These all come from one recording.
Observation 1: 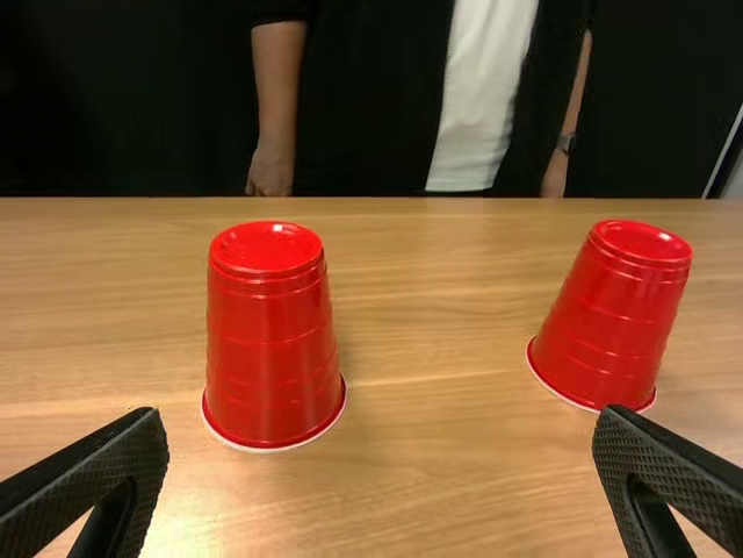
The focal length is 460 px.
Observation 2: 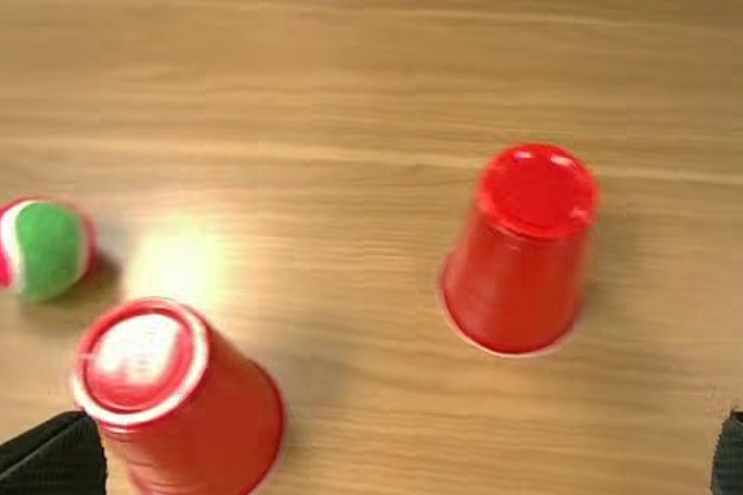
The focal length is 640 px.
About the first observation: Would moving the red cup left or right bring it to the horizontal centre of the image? Left
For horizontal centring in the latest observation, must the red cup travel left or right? Right
